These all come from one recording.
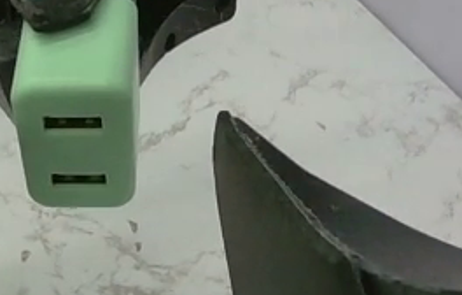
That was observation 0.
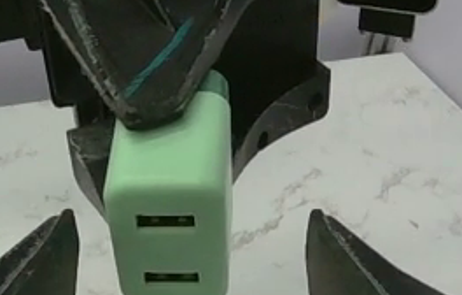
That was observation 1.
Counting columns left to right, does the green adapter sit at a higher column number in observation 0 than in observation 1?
no
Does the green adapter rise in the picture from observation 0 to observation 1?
no
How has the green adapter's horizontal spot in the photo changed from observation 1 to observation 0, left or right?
left
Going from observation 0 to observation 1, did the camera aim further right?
no
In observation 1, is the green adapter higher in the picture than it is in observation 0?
no
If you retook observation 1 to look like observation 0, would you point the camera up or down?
down
